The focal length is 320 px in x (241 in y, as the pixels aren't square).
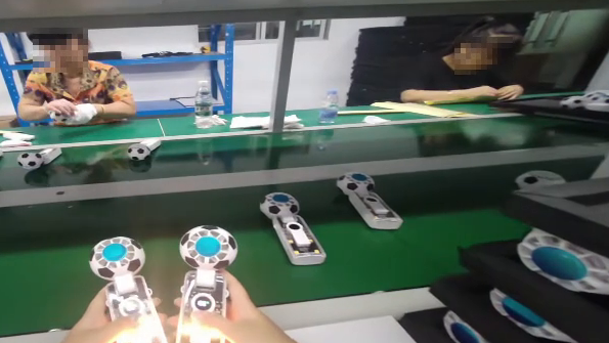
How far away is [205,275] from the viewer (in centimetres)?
34.6

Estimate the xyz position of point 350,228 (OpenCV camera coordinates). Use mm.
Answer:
(69, 129, 634)

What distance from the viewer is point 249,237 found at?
1.931 ft

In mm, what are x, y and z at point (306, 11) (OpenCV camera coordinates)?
(6, -631, 1012)

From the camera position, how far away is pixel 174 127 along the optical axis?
3.934 feet

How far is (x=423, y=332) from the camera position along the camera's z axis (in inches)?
16.32

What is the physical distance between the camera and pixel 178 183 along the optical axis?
2.385ft

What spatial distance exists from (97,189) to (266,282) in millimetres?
474

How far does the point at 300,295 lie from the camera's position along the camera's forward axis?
462 mm

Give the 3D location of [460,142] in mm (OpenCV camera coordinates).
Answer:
(846, -237, 2405)

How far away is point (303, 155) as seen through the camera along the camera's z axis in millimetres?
1453

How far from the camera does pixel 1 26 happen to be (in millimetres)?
925

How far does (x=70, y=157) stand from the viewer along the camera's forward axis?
0.937 m
